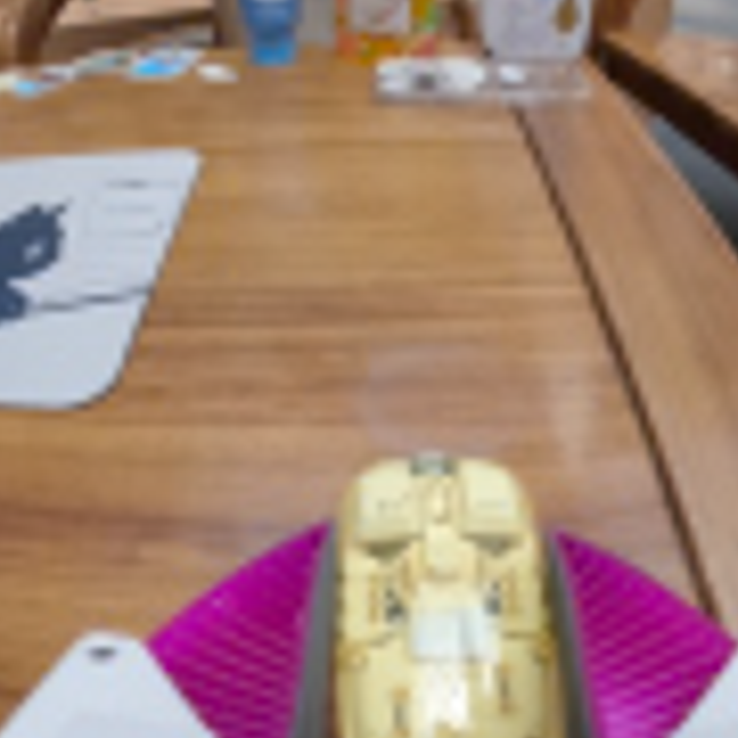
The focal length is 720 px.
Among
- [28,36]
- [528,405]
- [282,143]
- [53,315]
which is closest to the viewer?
[528,405]

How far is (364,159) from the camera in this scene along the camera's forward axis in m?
0.395

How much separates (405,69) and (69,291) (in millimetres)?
293

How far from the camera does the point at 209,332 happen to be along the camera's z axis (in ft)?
0.943

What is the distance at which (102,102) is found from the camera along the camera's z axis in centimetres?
48.1

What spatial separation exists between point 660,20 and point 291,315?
59.28 inches

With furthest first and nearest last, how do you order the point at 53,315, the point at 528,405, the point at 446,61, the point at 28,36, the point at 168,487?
the point at 28,36 → the point at 446,61 → the point at 53,315 → the point at 528,405 → the point at 168,487

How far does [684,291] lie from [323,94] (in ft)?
0.955

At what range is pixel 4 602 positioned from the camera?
19.3 centimetres

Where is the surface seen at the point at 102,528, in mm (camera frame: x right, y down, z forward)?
(-86, 53, 217)

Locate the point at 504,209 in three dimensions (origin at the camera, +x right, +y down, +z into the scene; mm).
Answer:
(68, -81, 353)

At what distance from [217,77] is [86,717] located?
498mm

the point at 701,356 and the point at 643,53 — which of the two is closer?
the point at 701,356

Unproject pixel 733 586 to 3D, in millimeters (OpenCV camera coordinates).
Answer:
(107, 69, 190)

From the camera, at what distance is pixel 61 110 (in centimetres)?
47.4

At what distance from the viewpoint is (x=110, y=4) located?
1.521 meters

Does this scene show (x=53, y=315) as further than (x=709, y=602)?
Yes

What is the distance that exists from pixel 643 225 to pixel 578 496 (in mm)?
178

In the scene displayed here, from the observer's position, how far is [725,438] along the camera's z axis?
0.233m

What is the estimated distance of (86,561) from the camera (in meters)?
0.207

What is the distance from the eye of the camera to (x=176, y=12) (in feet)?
4.668

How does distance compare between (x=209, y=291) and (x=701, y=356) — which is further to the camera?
(x=209, y=291)

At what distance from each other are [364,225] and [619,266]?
0.123 m
